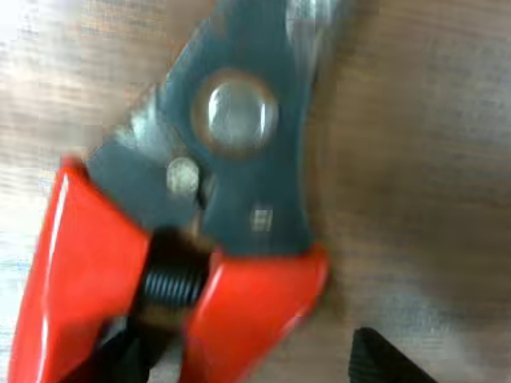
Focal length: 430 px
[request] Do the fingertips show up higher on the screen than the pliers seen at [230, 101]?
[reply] No.
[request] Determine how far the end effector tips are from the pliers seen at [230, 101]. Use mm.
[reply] Something like 54 millimetres.
